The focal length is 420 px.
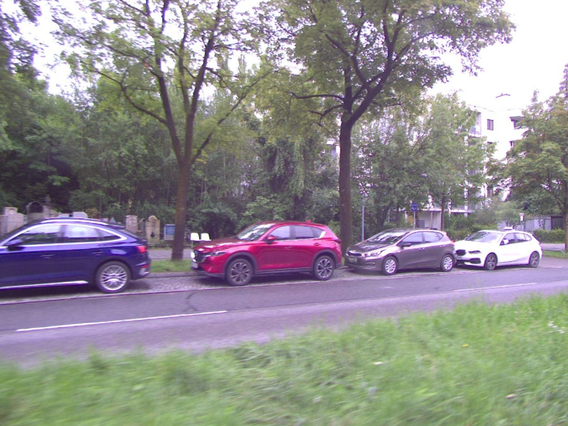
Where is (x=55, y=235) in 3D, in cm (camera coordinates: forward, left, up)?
(910, 501, -49)

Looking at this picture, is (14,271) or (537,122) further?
(537,122)

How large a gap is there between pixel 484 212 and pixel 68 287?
133 ft

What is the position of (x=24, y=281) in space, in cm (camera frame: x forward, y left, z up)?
(947, 592, -151)

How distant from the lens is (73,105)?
2583 cm

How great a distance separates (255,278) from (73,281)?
14.7ft

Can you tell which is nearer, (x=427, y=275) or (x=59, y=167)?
(x=427, y=275)

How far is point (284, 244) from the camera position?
38.0 ft

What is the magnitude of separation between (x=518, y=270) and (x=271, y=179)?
18.1 metres

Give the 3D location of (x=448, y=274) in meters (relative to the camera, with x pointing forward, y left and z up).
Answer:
(12.32, -4.89, -1.77)

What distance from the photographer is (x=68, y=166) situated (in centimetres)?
2772

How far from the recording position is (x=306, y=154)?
2767 centimetres

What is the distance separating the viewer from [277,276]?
38.1ft

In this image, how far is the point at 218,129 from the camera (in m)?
14.5

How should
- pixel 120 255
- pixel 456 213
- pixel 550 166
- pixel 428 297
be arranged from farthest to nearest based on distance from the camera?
pixel 456 213 → pixel 550 166 → pixel 120 255 → pixel 428 297

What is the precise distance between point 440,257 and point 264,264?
6951mm

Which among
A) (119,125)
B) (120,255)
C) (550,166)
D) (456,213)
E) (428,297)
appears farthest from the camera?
(456,213)

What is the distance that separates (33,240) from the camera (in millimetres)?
8832

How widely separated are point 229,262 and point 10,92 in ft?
33.7

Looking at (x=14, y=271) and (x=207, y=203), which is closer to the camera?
(x=14, y=271)

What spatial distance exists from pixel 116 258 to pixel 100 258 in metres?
0.34

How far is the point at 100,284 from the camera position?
9534mm

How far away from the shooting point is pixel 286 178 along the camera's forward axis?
27.4m
